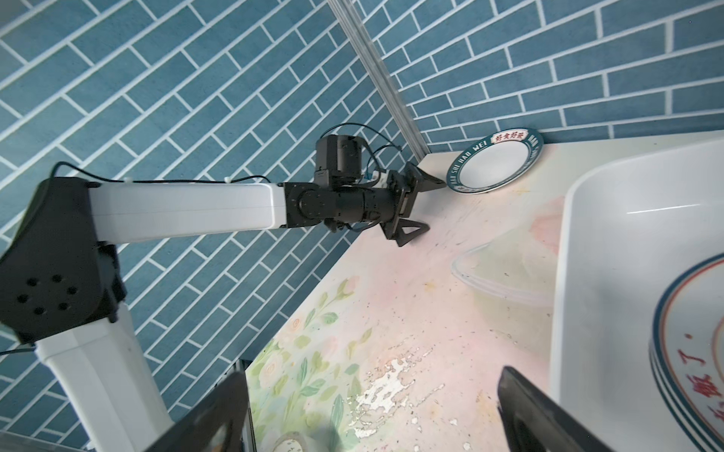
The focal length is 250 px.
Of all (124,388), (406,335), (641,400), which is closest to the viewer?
(641,400)

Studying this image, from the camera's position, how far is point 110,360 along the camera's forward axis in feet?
0.762

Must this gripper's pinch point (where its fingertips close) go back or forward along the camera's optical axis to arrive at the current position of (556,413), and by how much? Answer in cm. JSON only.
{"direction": "back", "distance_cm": 2.4}

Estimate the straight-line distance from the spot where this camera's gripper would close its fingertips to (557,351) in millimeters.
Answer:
191

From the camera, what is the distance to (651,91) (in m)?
0.347

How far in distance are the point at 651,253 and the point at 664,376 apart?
0.147m

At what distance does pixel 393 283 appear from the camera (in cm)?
48.1

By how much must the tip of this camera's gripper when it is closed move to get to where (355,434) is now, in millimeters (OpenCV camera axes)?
(-17, 197, 246)

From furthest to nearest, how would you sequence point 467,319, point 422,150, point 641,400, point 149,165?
point 422,150 > point 149,165 > point 467,319 > point 641,400

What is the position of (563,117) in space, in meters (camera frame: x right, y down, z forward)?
(0.342, -0.196, 0.447)

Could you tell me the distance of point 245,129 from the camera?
0.549 meters

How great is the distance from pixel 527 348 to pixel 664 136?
343 millimetres

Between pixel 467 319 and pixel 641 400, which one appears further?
pixel 467 319

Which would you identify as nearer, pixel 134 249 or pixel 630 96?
pixel 630 96

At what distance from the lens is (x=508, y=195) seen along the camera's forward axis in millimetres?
449

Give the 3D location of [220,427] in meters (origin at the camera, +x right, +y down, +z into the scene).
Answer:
(-0.045, 0.054, 0.076)

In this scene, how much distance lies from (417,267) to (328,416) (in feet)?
0.862

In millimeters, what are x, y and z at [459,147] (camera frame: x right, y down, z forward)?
(244, -222, 680)

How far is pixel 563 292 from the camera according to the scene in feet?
0.751

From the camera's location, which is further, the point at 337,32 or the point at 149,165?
the point at 337,32

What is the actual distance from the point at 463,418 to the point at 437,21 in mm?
601

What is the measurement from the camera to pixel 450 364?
32.5 cm

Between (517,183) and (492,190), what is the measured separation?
0.041 meters

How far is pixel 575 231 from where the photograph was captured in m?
0.266

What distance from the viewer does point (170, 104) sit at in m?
0.480

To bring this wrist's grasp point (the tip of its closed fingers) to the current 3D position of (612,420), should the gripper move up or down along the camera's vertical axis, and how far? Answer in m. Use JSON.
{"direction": "down", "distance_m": 0.094}

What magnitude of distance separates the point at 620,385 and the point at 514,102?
0.454 m
